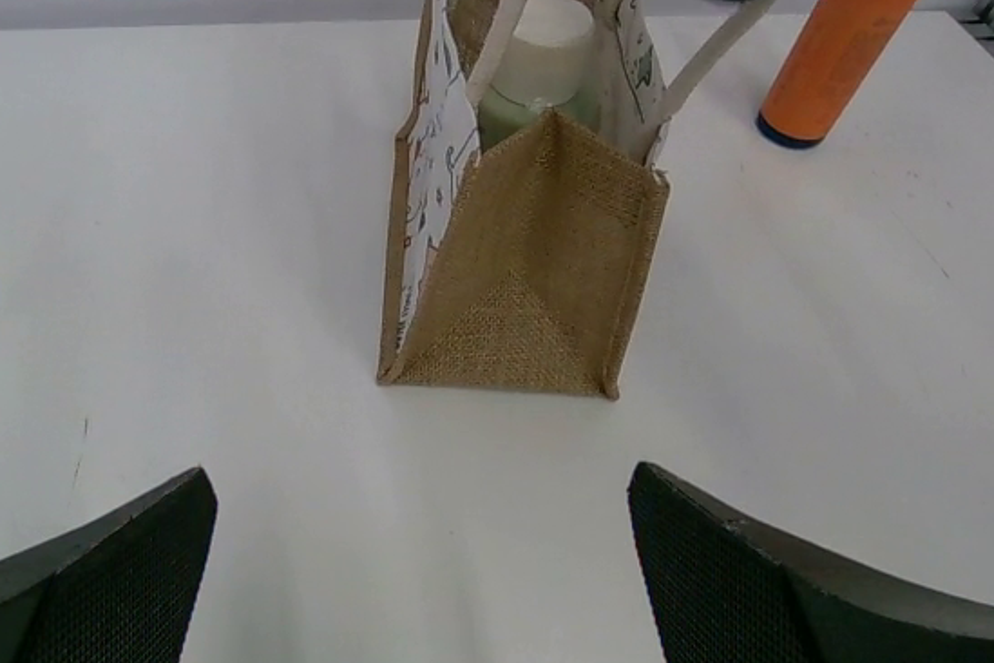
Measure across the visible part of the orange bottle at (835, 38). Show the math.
Physical size ≈ 5.3 cm
Edge pixels: (807, 22), (873, 61)
Size in the image = √((873 - 807)² + (61 - 22)²) = 77 px
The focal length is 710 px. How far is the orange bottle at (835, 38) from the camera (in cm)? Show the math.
Distance from the camera = focal length × physical size / size in the image = 710 × 5.3 / 77 = 48.9 cm
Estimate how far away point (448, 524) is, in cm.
35.9
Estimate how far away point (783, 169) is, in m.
0.54
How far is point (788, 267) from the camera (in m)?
0.48
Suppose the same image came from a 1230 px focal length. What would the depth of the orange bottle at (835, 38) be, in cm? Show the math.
Distance from the camera = focal length × physical size / size in the image = 1230 × 5.3 / 77 = 84.7 cm
